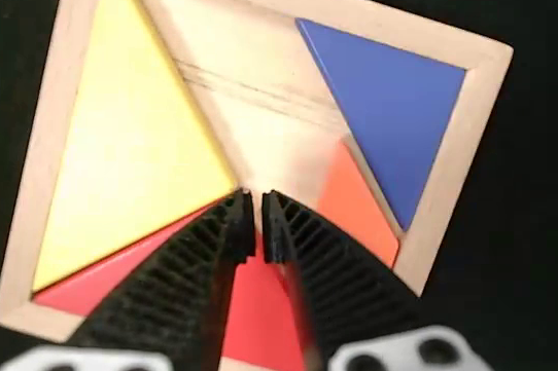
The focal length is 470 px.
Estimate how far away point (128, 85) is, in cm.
12.9
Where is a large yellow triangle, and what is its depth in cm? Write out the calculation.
Position in the image: (142, 161)
Endpoints: (70, 126), (225, 162)
Size in pixels = √((225 − 70)² + (162 − 126)²) = 159 px
Physical size ≈ 4.4 cm
Distance from the camera = focal length × physical size ÷ size in pixels = 470 × 4.4 ÷ 159 = 13.0 cm
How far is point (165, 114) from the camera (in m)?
0.129
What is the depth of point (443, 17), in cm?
13.2
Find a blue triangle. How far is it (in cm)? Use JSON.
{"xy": [394, 95], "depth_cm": 12.8}
